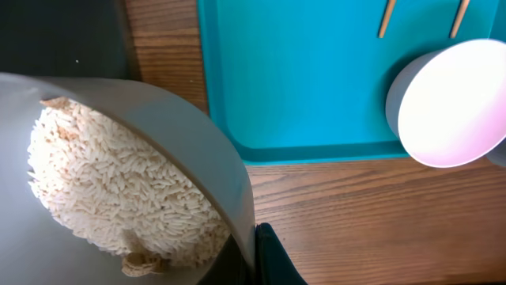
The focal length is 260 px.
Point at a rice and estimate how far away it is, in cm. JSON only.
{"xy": [111, 190], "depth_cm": 11.4}
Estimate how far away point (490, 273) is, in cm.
38.8
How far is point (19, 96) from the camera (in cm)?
9.5
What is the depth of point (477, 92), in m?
0.259
